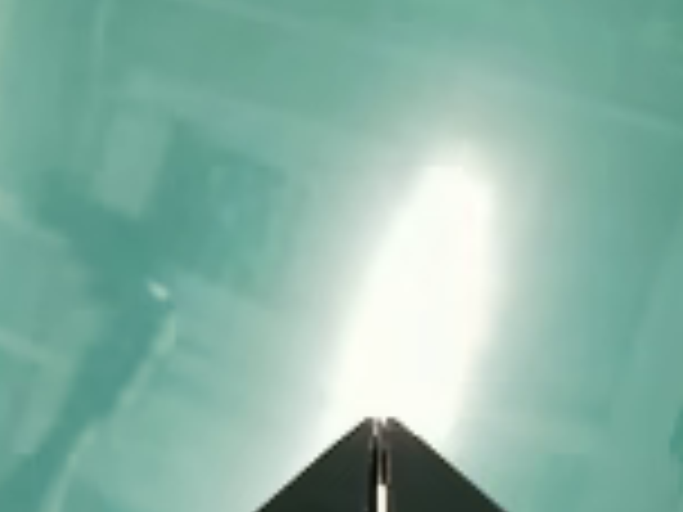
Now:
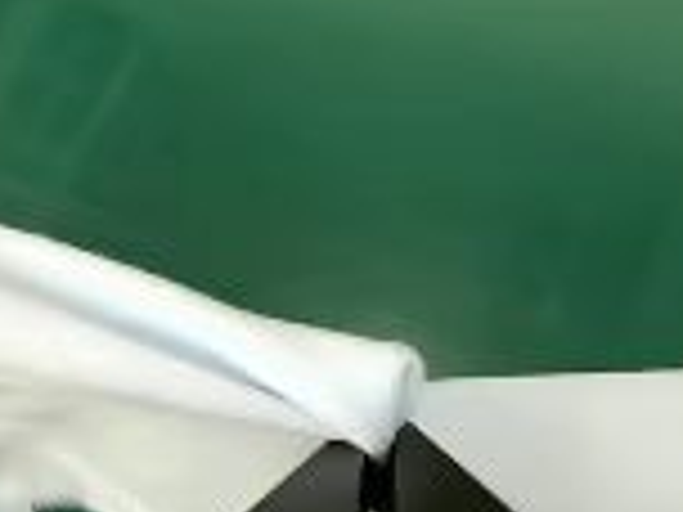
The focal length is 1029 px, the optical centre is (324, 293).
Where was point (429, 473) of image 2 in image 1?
on the gripper
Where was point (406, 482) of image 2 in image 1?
on the gripper
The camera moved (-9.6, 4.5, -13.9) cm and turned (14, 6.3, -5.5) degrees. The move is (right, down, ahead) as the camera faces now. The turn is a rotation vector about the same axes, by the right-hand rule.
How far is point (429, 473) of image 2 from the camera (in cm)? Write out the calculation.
Match in image 1: it moves with the camera, so can't triangulate
Estimated depth ≈ 14.3 cm
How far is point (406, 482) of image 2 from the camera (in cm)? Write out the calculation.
Match in image 1: it moves with the camera, so can't triangulate
Estimated depth ≈ 14.2 cm
